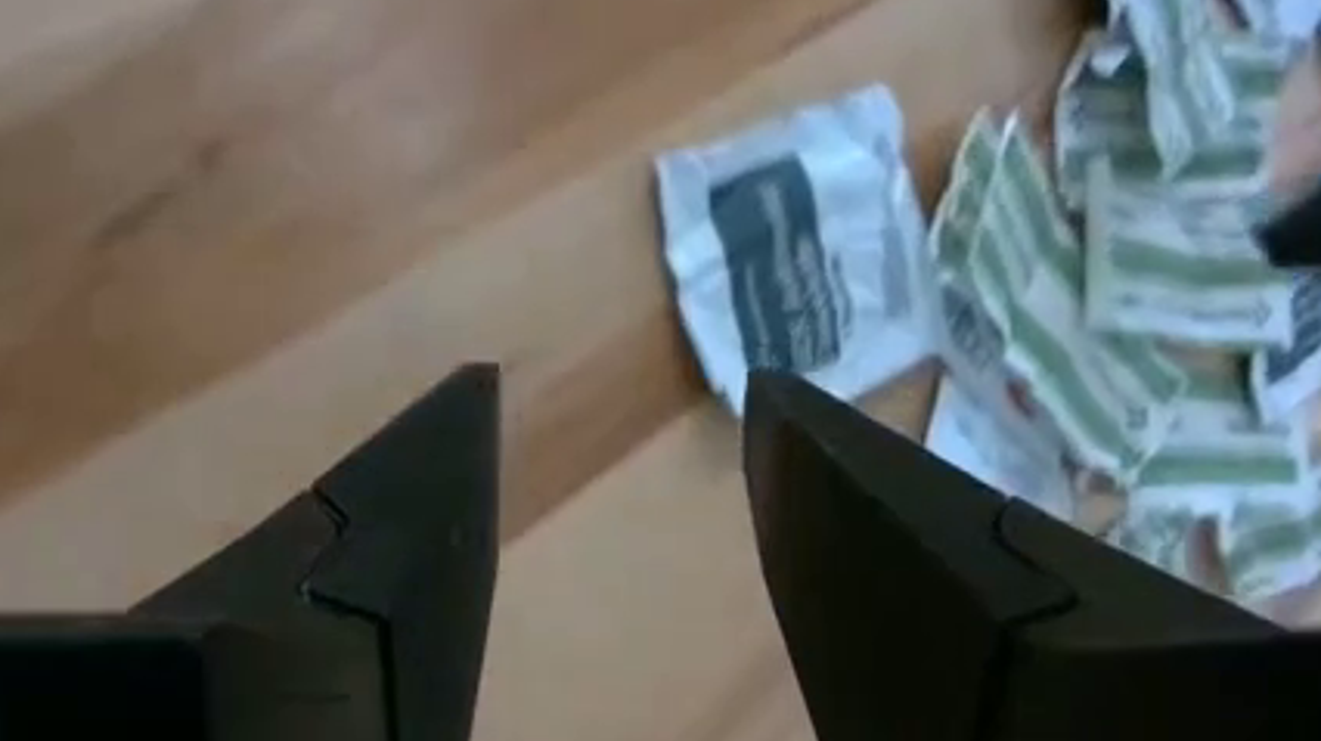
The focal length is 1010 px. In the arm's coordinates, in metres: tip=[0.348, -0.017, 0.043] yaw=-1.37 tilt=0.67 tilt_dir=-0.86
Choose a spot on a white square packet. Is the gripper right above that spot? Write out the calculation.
White square packet: at (789, 252)
Going straight down, the gripper lands at: (446, 371)
Error right in the image ≈ 0.063 m
Error up in the image ≈ 0.015 m
Image right, in the arm's axes = (cos(yaw), sin(yaw)) = (cos(-1.37), sin(-1.37)) = (0.199, -0.980)
Image up, in the arm's axes = (-sin(yaw), cos(yaw)) = (0.980, 0.199)
Move = error right × image right + error up × image up = 0.063 × (0.199, -0.980) + 0.015 × (0.980, 0.199) = (0.027, -0.059) m
New position = tip + move = (0.348, -0.017) + (0.027, -0.059) = (0.375, -0.076) m
Distance to move = √(0.027² + (-0.059)²) = 0.065 m
Lined up (within 0.02 m)? 0.065 ≥ 0.02, so no
